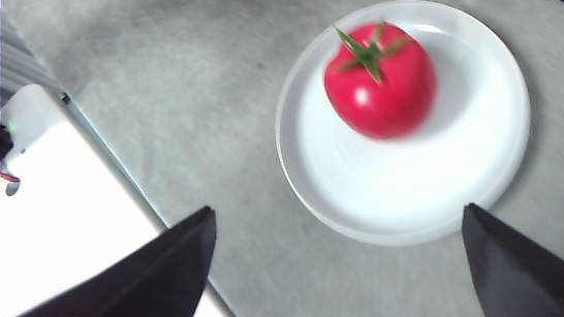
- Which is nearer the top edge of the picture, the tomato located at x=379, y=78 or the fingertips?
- the tomato located at x=379, y=78
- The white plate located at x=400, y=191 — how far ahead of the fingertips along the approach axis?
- 184 millimetres
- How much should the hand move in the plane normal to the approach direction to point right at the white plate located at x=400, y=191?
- right: 43 millimetres, down: 104 millimetres
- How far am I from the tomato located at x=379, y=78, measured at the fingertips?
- 187 millimetres
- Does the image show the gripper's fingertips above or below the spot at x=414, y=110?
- below
